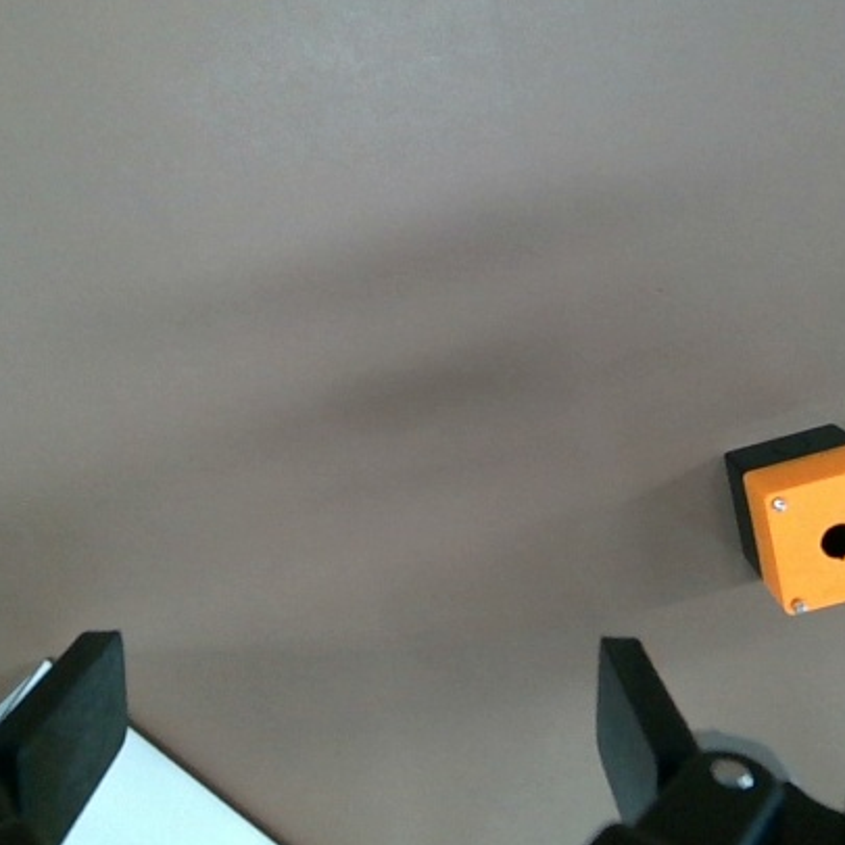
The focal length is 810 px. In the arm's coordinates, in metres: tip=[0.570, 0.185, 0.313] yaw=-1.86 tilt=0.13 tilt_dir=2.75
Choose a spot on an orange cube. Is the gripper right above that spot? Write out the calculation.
Orange cube: pixel (823, 533)
Spot straight below the gripper: (405, 336)
Offset right in the picture ≈ 0.230 m
Offset up in the picture ≈ -0.102 m
Picture right, in the arm's axes = (cos(yaw), sin(yaw)) = (cos(-1.86), sin(-1.86)) = (-0.285, -0.958)
Picture up, in the arm's axes = (-sin(yaw), cos(yaw)) = (0.958, -0.285)
Move = offset right × picture right + offset up × picture up = 0.230 × (-0.285, -0.958) + (-0.102) × (0.958, -0.285) = (-0.163, -0.191) m
Target = tip + move = (0.570, 0.185) + (-0.163, -0.191) = (0.407, -0.006) m
Length of the move = √((-0.163)² + (-0.191)²) = 0.251 m
Lined up (within 0.02 m)? 0.251 ≥ 0.02, so no
